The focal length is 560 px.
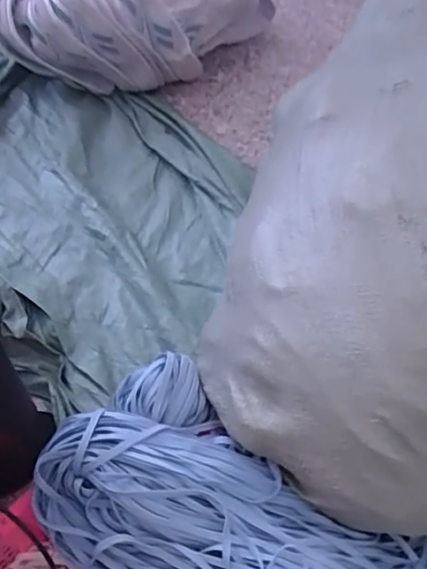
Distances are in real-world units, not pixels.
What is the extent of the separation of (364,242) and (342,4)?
74.8 cm

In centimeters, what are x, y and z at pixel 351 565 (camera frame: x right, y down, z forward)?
(13.5, 27.5, 52.6)

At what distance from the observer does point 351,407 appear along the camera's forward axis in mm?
458

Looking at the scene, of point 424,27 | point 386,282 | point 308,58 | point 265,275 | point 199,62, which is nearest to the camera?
point 386,282

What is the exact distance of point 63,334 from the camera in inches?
29.52

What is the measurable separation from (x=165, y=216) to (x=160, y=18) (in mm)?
281

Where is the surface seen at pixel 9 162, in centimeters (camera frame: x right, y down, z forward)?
(-32.8, -19.3, 91.1)

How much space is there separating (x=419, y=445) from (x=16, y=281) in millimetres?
574

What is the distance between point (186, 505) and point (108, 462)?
0.09 meters

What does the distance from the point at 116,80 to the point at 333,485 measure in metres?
0.72

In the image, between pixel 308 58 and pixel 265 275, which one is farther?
pixel 308 58

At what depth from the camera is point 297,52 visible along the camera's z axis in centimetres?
105.0

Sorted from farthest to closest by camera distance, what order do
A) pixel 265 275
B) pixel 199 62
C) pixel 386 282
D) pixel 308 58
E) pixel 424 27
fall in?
pixel 308 58 → pixel 199 62 → pixel 424 27 → pixel 265 275 → pixel 386 282

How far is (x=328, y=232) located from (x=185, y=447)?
0.815ft

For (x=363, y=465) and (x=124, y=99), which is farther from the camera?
(x=124, y=99)

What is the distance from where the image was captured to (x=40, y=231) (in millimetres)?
854

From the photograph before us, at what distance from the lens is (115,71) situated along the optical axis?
35.90 inches

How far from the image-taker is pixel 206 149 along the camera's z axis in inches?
35.46

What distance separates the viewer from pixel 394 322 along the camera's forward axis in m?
0.45

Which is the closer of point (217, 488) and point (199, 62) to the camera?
point (217, 488)

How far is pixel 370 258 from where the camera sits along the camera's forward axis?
0.47 m

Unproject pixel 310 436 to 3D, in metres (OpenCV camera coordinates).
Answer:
(0.084, 0.131, 0.475)

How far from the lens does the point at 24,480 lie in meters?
0.63
